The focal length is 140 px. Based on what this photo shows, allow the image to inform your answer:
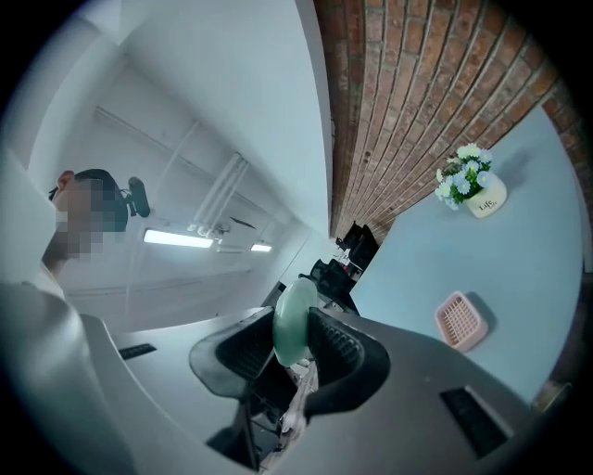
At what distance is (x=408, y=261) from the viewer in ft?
1.77

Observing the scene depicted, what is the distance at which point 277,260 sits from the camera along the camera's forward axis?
528.7 cm

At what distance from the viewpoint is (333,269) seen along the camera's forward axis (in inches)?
60.26

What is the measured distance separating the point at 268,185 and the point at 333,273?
2.01 meters

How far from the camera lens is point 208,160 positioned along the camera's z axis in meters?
1.62

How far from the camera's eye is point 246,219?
3154 mm

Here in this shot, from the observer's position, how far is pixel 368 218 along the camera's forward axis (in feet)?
5.11

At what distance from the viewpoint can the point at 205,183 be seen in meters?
1.86

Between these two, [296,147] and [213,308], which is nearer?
[296,147]

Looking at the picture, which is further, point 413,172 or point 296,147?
point 296,147

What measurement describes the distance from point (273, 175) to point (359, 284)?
1.65 m

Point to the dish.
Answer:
(460,321)

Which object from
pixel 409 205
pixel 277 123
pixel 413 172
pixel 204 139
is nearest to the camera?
pixel 413 172

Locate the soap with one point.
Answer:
[294,321]

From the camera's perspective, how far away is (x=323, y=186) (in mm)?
1218

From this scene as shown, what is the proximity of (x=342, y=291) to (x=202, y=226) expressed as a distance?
203.2 centimetres

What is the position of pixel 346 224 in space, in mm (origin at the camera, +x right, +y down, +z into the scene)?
(914, -250, 2375)

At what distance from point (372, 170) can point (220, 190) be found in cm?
185.8

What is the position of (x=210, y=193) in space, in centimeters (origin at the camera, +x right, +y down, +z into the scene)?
(-112.9, -60.1, 167.0)
